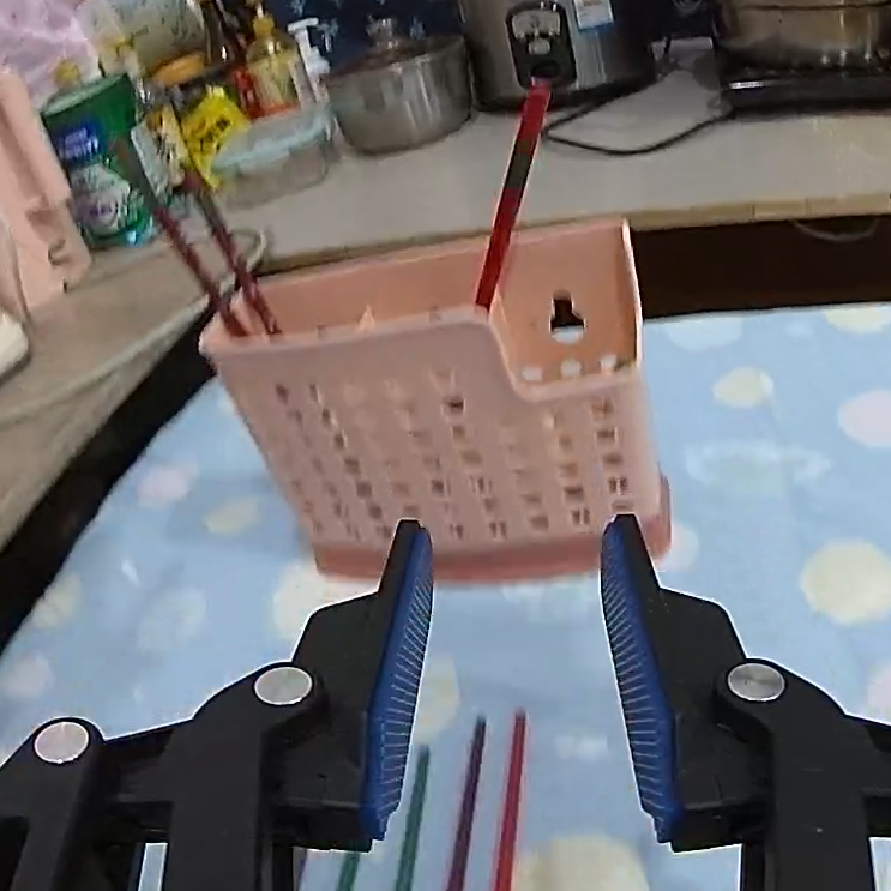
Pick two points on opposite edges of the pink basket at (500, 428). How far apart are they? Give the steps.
True size ≈ 15.7 cm
Edges: (409, 252), (460, 579)
Apparent size = √((460 - 409)² + (579 - 252)²) = 331 px
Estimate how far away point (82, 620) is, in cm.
37.4
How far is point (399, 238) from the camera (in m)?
0.65
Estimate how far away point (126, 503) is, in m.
0.46
